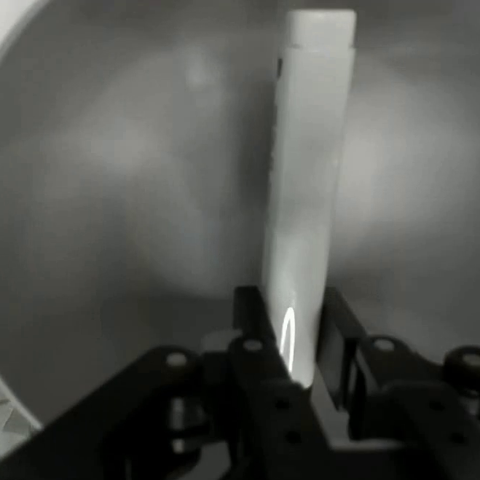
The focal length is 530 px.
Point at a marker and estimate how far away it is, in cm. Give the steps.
Location: (309, 160)
Endpoints: (270, 191), (332, 198)
Apparent size = sqrt((332 - 270)^2 + (198 - 191)^2) = 62 px
Real size ≈ 1.7 cm
Distance from the camera = focal length * real size / apparent size = 530 * 1.7 / 62 = 14.5 cm
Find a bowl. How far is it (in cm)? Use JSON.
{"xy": [67, 226], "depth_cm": 17.3}
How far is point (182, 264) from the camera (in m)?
0.205
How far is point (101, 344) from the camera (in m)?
0.180
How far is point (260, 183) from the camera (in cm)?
19.7
